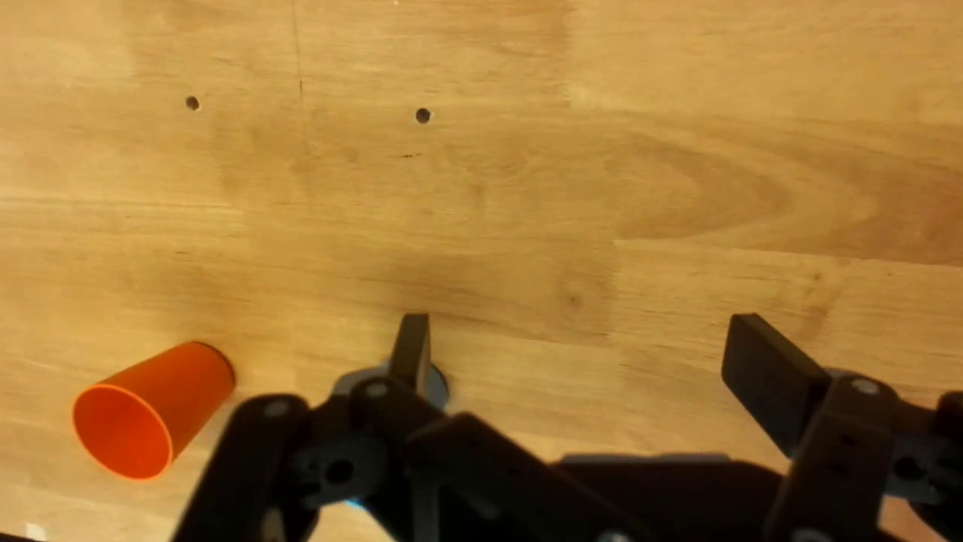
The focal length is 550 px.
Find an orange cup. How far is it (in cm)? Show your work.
Position in the image: (159, 407)
Opposite edges: (118, 373), (193, 436)
Span in the image = √((193 - 118)² + (436 - 373)²) = 98 px
Physical span ≈ 6.5 cm
Depth = focal length · physical span / span in the image = 550 · 6.5 / 98 = 36.5 cm
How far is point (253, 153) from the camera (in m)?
0.37
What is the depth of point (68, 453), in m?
0.52
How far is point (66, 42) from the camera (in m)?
0.38
